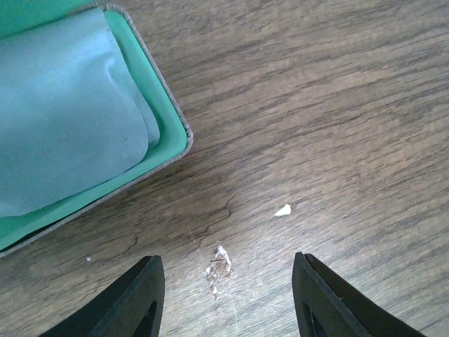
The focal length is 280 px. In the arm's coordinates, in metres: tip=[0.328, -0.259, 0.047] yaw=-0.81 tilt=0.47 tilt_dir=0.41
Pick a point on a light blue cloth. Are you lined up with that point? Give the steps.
Light blue cloth: pixel (78, 124)
Where the gripper would land: (215, 243)
Offset right in the picture: about -0.058 m
Offset up in the picture: about 0.055 m
Picture right, in the arm's axes = (cos(yaw), sin(yaw)) = (cos(-0.81), sin(-0.81)) = (0.689, -0.724)
Picture up, in the arm's axes = (-sin(yaw), cos(yaw)) = (0.724, 0.689)
Move = offset right * picture right + offset up * picture up = -0.058 * (0.689, -0.724) + 0.055 * (0.724, 0.689) = (0.000, 0.080) m
Target = tip + move = (0.328, -0.259) + (0.000, 0.080) = (0.328, -0.179) m
Distance to move = sqrt(0.000^2 + 0.080^2) = 0.080 m
Lined up (within 0.02 m)? 0.080 >= 0.02, so no
